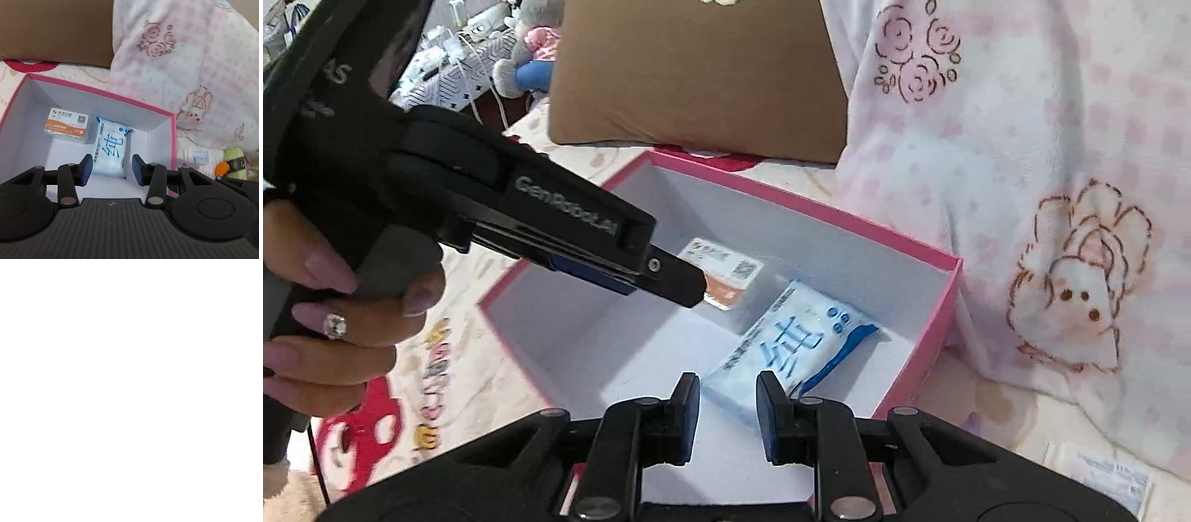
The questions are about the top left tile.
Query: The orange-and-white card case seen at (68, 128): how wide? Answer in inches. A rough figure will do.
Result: 2 inches
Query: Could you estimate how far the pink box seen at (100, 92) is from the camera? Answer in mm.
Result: 251 millimeters
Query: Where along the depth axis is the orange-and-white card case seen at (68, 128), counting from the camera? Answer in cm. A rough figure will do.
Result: 28 centimeters
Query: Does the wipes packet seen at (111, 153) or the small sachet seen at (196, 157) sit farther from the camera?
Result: The small sachet
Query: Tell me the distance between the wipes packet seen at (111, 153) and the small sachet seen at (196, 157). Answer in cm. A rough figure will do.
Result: 24 centimeters
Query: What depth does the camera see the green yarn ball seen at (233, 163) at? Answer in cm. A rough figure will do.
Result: 35 centimeters
